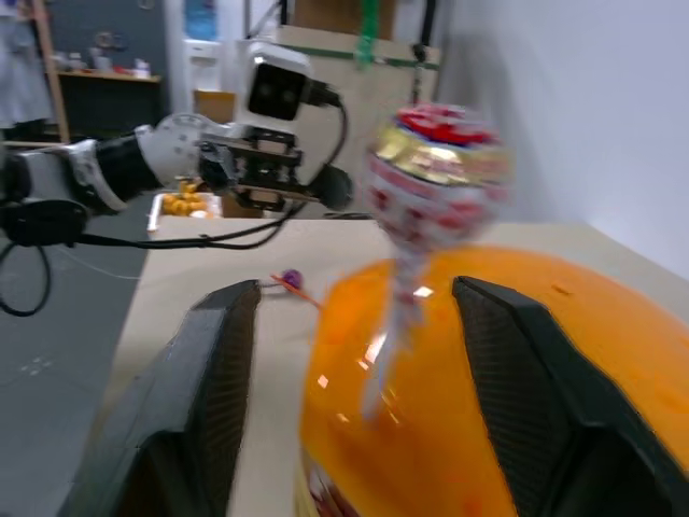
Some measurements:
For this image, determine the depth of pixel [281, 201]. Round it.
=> 13 inches
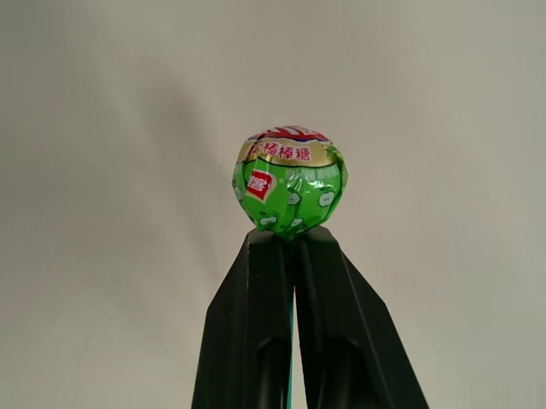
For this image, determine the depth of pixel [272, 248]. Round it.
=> 3 inches
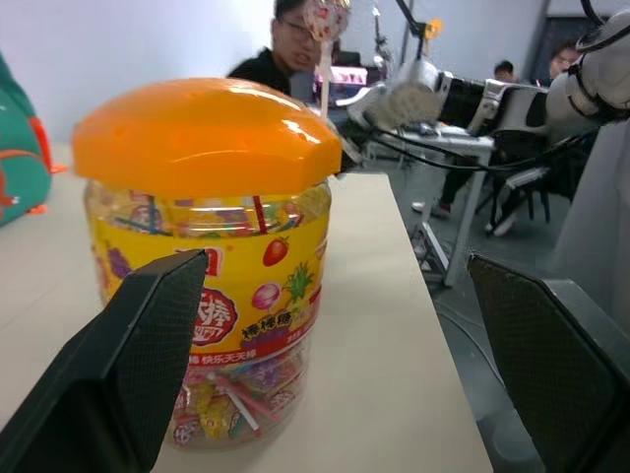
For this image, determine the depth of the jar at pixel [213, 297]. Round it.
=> 6 inches
